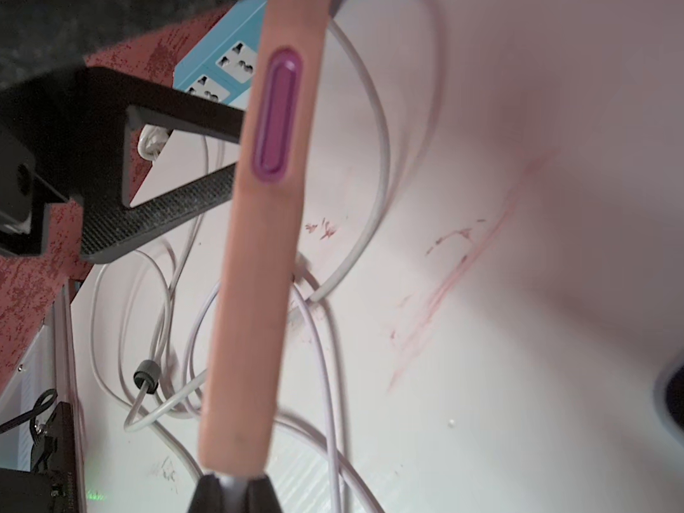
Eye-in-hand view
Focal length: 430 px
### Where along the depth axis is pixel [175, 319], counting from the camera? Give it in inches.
13.1 inches.

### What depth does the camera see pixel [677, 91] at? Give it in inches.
7.3 inches.

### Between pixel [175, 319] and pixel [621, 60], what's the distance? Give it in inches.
11.8 inches.

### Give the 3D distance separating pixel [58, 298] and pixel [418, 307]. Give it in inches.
22.0 inches.

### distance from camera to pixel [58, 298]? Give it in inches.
21.5 inches.

